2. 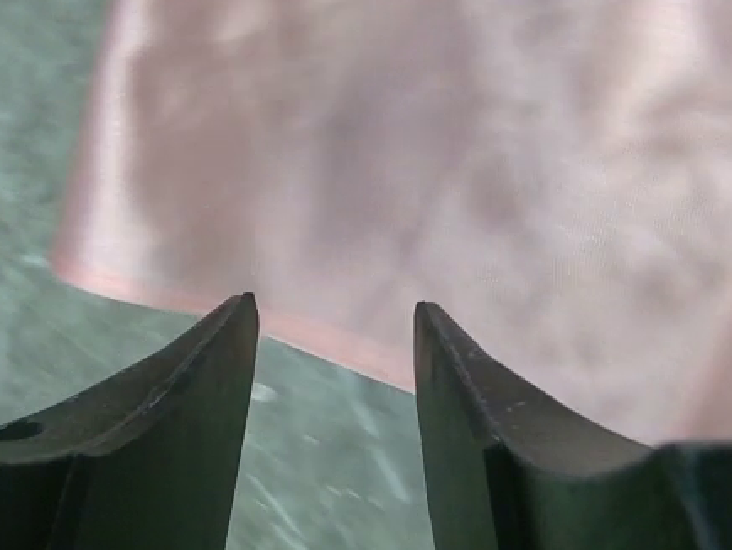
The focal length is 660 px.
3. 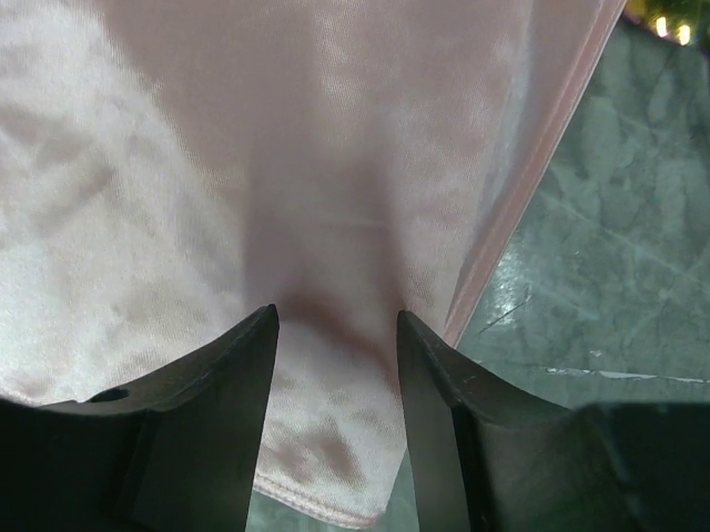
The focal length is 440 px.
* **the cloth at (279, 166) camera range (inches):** 6.0
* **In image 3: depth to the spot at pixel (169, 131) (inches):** 6.0
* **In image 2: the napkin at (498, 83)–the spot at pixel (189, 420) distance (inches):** 5.8
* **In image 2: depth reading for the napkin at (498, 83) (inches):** 7.9
